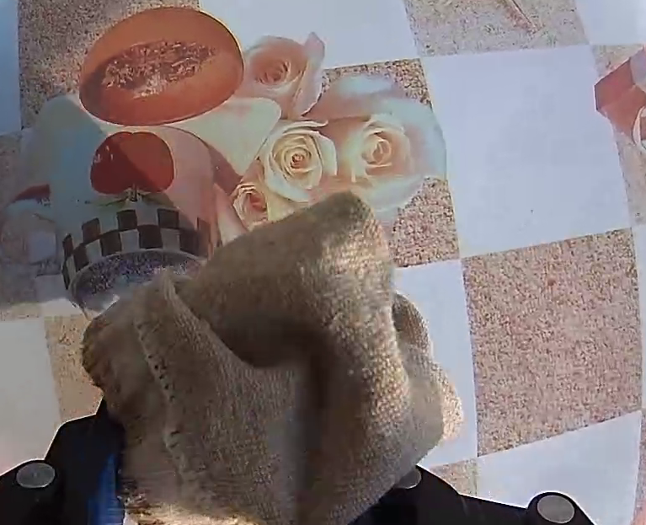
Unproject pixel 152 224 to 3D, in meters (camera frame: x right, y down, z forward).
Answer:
(-0.051, -0.011, 0.150)

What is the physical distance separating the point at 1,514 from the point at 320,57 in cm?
14.5

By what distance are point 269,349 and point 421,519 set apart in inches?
1.39

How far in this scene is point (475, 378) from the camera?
0.15 m

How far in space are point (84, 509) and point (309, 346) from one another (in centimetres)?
4.3

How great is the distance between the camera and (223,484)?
7.2cm

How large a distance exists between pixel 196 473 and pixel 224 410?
0.038ft

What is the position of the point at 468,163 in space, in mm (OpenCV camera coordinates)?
(46, -30, 155)

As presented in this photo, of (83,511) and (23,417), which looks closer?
(83,511)

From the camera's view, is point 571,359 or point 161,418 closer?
point 161,418

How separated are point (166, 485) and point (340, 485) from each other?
0.093 ft

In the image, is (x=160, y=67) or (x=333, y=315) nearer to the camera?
(x=333, y=315)

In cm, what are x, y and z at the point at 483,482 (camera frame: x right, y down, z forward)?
(5.5, 7.1, 15.6)

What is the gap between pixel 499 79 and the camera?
0.510 feet

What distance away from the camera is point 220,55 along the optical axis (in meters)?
0.15

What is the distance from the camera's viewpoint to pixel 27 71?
147 millimetres

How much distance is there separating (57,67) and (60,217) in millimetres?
52

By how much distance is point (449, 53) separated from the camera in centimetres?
15.5

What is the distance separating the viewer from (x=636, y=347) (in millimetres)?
158

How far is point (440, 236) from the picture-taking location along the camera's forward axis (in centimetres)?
15.5

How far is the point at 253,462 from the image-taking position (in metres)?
0.07
